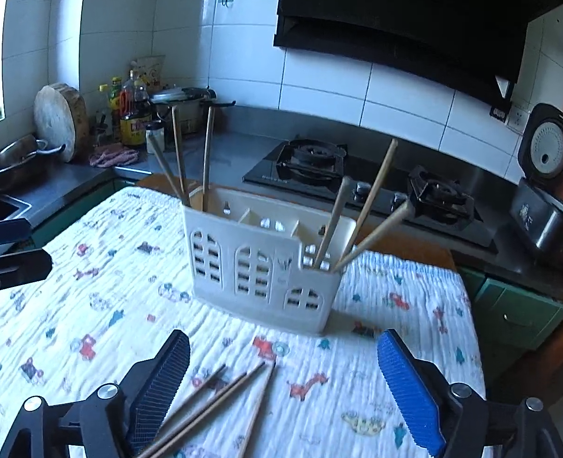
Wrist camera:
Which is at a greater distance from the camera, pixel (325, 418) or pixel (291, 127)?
pixel (291, 127)
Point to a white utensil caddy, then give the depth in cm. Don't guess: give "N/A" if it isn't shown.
(264, 267), 31 cm
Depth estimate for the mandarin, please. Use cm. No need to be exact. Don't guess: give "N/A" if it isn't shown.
N/A
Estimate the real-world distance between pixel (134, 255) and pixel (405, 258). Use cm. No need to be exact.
about 51 cm
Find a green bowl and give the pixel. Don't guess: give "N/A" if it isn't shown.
N/A
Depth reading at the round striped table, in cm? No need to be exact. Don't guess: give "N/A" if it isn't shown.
N/A
